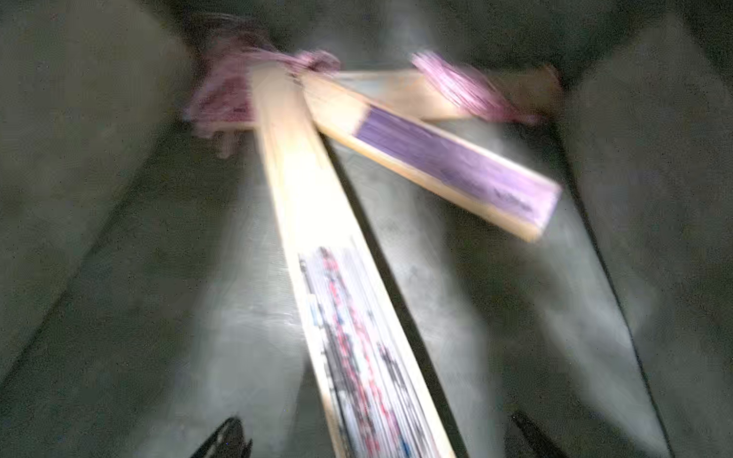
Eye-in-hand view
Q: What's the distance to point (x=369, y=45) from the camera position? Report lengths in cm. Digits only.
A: 21.5
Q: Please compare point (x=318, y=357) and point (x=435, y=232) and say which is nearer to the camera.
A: point (x=318, y=357)
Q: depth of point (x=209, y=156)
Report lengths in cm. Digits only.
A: 19.2
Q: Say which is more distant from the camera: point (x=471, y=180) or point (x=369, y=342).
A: point (x=471, y=180)
